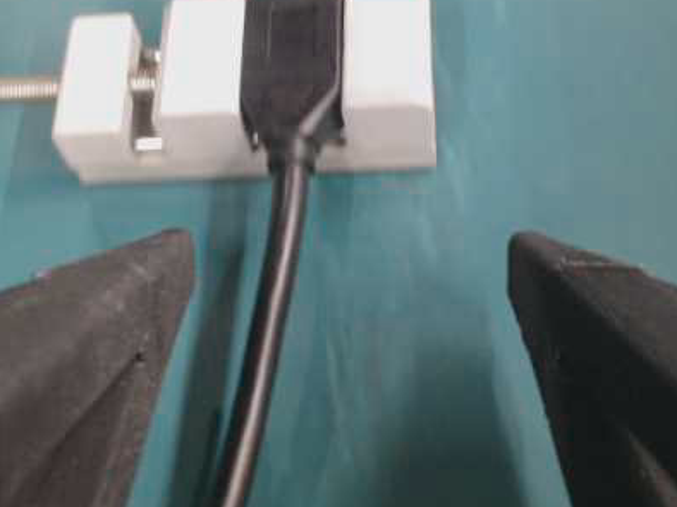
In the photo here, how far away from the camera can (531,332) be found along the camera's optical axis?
0.512 feet

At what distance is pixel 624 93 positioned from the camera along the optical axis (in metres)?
0.20

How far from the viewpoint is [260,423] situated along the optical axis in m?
0.17

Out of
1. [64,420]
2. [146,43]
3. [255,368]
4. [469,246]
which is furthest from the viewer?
[146,43]

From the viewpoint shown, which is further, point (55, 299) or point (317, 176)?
point (317, 176)

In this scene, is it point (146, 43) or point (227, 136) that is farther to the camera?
point (146, 43)

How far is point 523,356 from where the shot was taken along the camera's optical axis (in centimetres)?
18.0

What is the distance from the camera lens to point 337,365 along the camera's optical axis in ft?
0.60

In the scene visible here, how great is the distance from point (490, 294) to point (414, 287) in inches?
0.50

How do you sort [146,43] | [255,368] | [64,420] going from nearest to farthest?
[64,420] → [255,368] → [146,43]

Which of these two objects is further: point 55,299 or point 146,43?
point 146,43

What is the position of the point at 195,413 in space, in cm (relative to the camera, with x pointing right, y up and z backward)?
(-2.4, -2.6, -18.1)

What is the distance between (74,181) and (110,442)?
0.07m

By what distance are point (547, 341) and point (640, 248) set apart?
0.05 meters

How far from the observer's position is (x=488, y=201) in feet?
0.63

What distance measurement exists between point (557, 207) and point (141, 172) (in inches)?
2.92

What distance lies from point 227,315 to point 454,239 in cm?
4.1

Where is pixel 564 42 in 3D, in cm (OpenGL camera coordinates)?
(4.3, 4.0, -20.6)

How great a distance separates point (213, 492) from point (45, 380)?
0.199 feet

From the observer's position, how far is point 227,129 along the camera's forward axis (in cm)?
18.5

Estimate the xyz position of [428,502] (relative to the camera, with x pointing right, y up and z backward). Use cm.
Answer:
(1.4, -3.8, -17.1)

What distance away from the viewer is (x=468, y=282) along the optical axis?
18.7 centimetres

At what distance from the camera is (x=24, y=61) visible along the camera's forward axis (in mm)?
216
